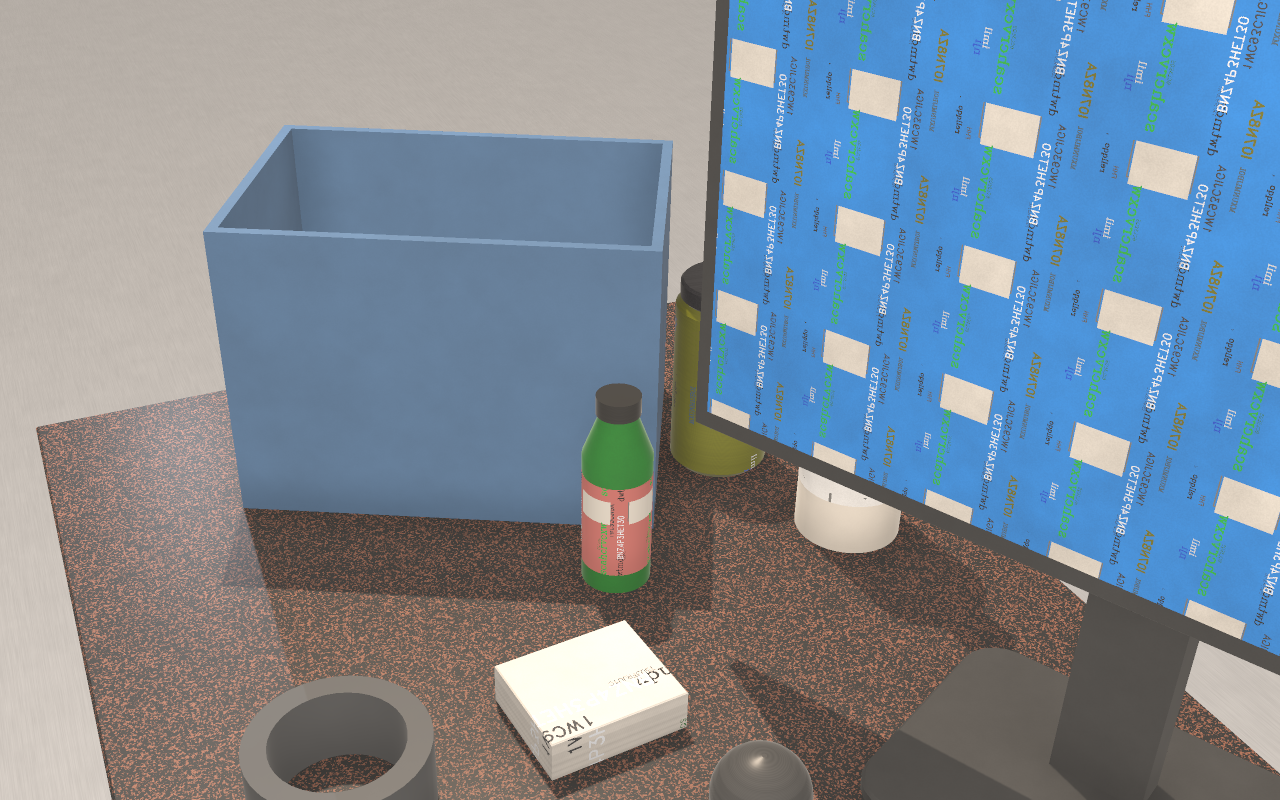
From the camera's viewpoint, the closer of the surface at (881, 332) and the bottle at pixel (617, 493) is the surface at (881, 332).
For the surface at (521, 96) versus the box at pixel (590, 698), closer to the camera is the box at pixel (590, 698).
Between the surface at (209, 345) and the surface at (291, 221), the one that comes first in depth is the surface at (291, 221).
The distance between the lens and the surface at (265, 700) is 87.4cm.
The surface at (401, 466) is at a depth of 101.9cm.
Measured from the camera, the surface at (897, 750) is 83.6cm away.
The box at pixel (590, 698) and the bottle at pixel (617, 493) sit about 14.5cm from each other.
